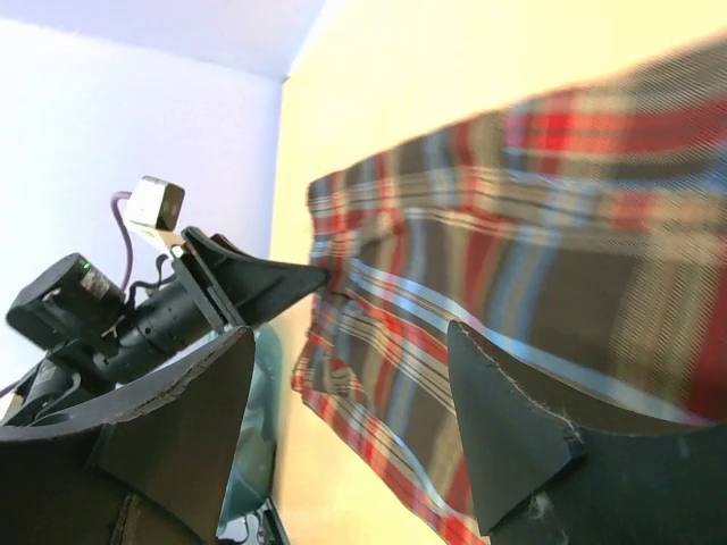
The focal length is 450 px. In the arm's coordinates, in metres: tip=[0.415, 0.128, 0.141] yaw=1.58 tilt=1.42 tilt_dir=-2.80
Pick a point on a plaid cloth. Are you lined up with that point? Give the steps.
Plaid cloth: at (553, 221)
Where the gripper would land if lowered vertically: (544, 348)
Error right in the picture: about 0.011 m
Error up in the picture: about 0.053 m
Picture right, in the arm's axes = (cos(yaw), sin(yaw)) = (cos(1.58), sin(1.58)) = (-0.009, 1.000)
Picture up, in the arm's axes = (-sin(yaw), cos(yaw)) = (-1.000, -0.009)
Move = error right * picture right + error up * picture up = 0.011 * (-0.009, 1.000) + 0.053 * (-1.000, -0.009) = (-0.053, 0.011) m
New position = tip + move = (0.415, 0.128) + (-0.053, 0.011) = (0.362, 0.139) m
Distance to move = sqrt((-0.053)^2 + 0.011^2) = 0.054 m
Lined up (within 0.02 m)? 0.054 >= 0.02, so no
